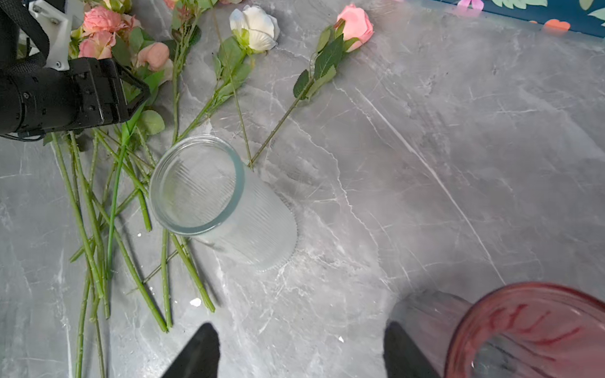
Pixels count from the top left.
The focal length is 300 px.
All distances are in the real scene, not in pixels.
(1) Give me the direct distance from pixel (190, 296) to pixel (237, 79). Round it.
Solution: 29 centimetres
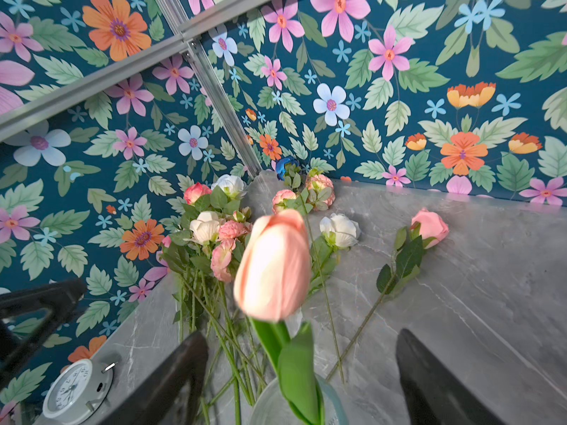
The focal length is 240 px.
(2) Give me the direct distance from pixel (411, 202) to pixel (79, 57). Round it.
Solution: 72 centimetres
